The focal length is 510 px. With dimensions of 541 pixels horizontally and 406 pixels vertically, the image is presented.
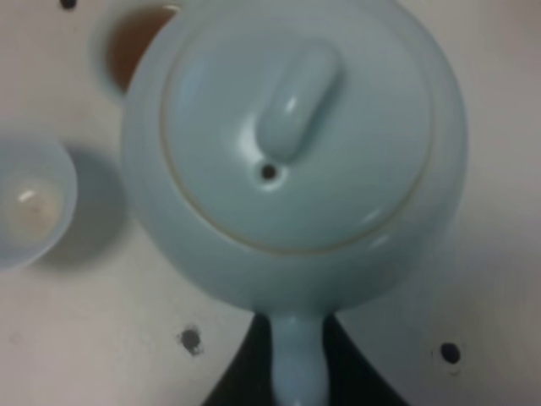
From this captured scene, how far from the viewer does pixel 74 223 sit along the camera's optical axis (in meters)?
0.220

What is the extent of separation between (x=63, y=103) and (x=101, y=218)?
56 mm

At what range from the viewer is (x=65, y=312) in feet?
0.693

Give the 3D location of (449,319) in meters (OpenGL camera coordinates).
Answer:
(0.076, -0.047, -0.216)

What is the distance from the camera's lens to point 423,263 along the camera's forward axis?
8.73 inches

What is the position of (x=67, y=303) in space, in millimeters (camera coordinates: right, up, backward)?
(-84, -40, -212)

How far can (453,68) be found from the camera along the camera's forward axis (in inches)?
9.75

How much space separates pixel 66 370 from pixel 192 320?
0.173ft

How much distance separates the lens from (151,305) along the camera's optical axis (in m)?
0.213

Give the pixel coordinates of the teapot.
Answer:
[296,127]

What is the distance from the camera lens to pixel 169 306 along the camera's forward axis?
0.700 feet

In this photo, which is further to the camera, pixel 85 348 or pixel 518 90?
pixel 518 90

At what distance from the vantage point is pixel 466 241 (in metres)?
0.225

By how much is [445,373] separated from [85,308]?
0.150 meters

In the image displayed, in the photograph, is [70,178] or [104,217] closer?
[70,178]

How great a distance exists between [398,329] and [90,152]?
153mm

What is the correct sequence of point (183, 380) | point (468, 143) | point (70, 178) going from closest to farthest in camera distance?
point (70, 178)
point (183, 380)
point (468, 143)

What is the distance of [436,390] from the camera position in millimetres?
208
